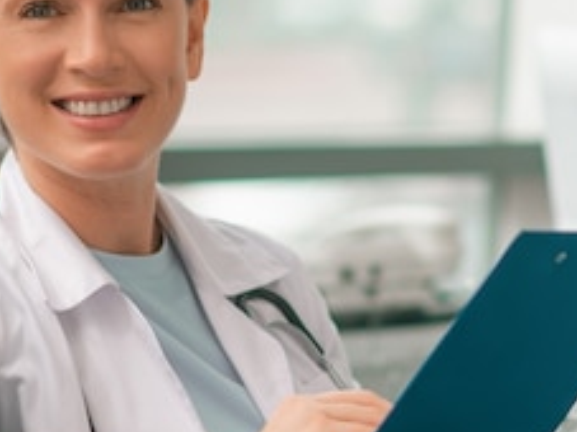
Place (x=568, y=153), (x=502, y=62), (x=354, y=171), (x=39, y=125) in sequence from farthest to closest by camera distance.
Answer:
1. (x=502, y=62)
2. (x=354, y=171)
3. (x=568, y=153)
4. (x=39, y=125)

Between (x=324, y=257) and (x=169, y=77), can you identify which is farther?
(x=324, y=257)

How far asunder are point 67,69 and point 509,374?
0.47m

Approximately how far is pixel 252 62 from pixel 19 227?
2.27 metres

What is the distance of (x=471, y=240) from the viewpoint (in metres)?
4.37

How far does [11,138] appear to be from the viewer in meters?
1.80

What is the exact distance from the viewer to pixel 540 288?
142 centimetres

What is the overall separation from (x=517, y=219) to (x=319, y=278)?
1508 millimetres

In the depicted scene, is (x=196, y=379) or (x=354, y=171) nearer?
(x=196, y=379)

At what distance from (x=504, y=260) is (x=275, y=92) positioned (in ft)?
8.72

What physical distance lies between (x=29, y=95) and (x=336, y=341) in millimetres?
452

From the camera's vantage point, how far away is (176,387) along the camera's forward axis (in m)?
1.65

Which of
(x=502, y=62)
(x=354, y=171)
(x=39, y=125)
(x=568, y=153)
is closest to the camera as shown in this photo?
(x=39, y=125)

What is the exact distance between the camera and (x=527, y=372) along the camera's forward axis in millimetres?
1487

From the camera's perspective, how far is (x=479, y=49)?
177 inches

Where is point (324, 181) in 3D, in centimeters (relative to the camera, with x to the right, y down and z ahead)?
(7, -7, 380)

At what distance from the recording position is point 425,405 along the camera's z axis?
1.39 m

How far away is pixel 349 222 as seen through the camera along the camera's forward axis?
4.07 m

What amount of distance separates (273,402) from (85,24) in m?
0.38

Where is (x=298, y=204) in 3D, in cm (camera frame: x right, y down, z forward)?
(2, -2, 398)

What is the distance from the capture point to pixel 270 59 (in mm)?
3971

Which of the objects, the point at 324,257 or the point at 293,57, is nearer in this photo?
the point at 324,257

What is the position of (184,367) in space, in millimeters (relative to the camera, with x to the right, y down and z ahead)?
(-93, 135, 1720)
